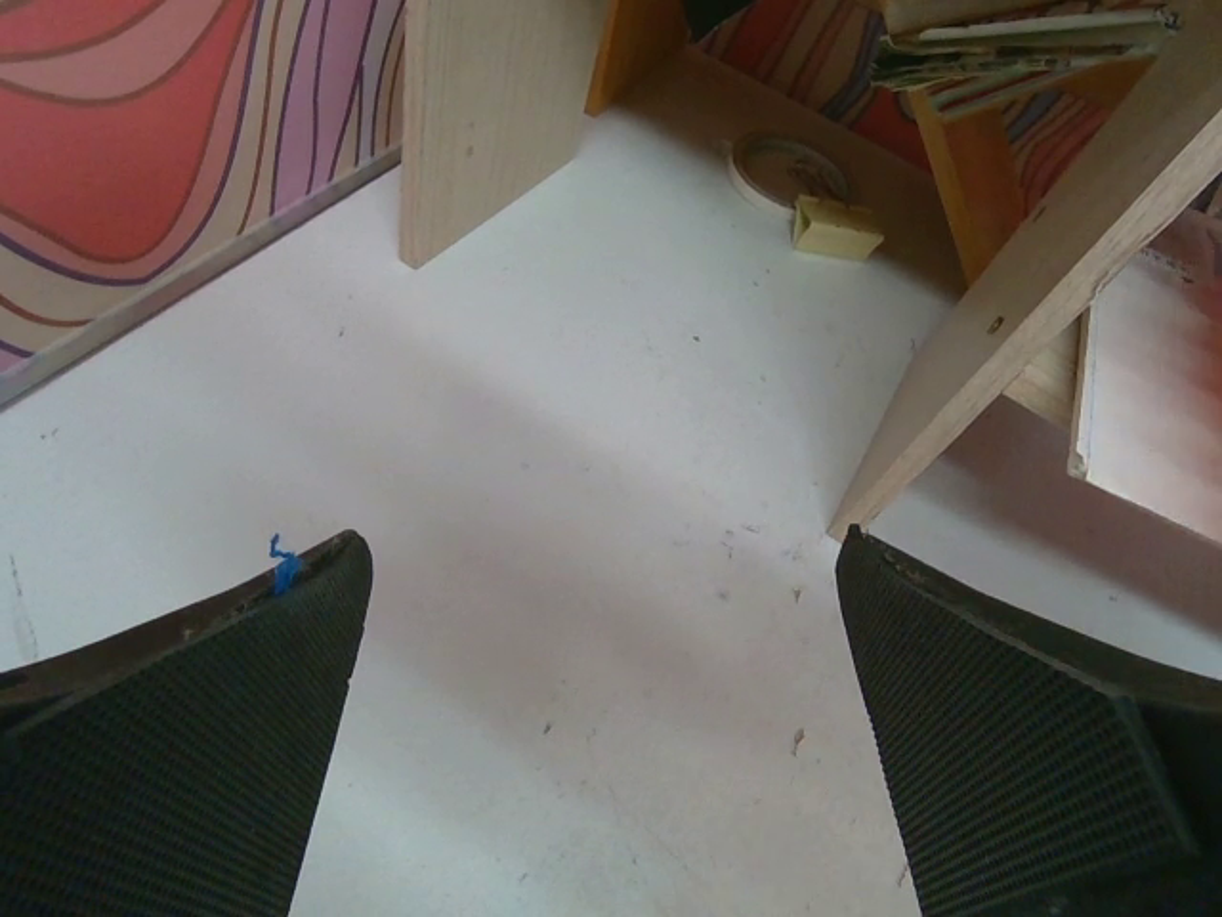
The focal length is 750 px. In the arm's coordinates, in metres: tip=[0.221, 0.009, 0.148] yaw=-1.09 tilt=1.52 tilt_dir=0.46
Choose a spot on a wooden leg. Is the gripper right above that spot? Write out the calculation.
Wooden leg: pixel (1156, 151)
Spot straight below the gripper: (506, 748)
Gap right in the image ≈ 0.152 m
Gap up in the image ≈ 0.124 m
Image right, in the arm's axes = (cos(yaw), sin(yaw)) = (cos(-1.09), sin(-1.09)) = (0.462, -0.887)
Image up, in the arm's axes = (-sin(yaw), cos(yaw)) = (0.887, 0.462)
Move = gap right · image right + gap up · image up = 0.152 · (0.462, -0.887) + 0.124 · (0.887, 0.462) = (0.180, -0.078) m
Goal = tip + move = (0.221, 0.009) + (0.180, -0.078) = (0.401, -0.069) m
Distance to move = √(0.180² + (-0.078)²) = 0.196 m
Lined up (within 0.02 m)? 0.196 ≥ 0.02, so no
